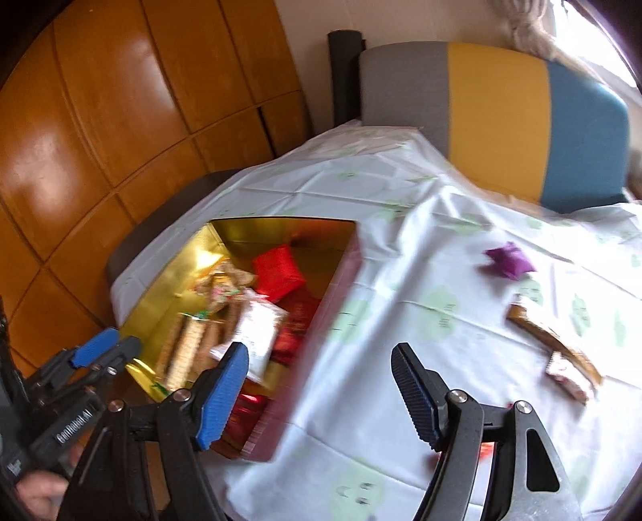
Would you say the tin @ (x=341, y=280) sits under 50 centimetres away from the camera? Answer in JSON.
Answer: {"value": true}
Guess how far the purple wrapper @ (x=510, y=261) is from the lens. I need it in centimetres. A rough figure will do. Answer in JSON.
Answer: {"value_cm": 22}
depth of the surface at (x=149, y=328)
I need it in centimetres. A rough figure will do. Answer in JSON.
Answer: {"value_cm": 31}
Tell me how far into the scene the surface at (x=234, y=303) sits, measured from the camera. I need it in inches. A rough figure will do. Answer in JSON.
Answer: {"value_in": 11}
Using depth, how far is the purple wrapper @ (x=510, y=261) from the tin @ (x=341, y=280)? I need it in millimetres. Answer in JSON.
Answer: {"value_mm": 204}
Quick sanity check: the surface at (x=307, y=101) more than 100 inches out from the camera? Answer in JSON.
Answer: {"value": false}
